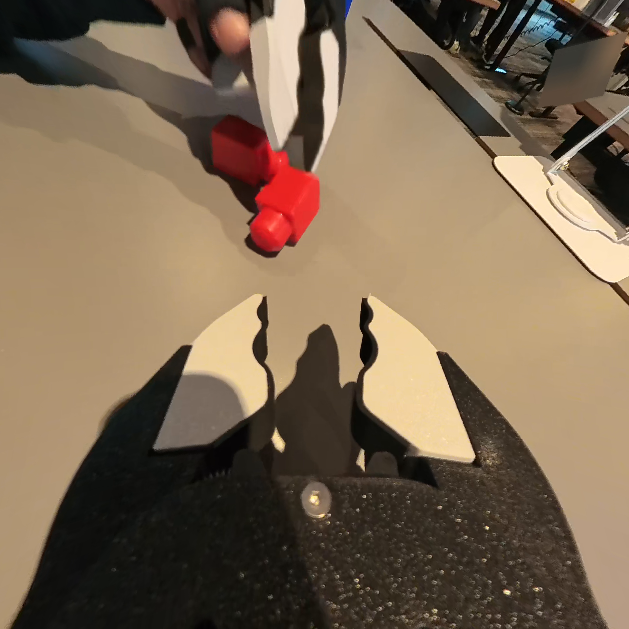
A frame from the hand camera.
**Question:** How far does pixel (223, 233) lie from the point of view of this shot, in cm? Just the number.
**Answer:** 20.0

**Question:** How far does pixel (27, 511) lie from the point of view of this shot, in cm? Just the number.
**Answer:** 10.9

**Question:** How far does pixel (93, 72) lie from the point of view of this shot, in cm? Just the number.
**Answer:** 24.1

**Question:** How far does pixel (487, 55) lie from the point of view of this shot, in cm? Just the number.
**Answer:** 355.3

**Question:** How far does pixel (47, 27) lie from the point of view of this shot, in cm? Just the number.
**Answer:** 20.2

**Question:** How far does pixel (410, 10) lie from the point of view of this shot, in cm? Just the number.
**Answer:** 202.7

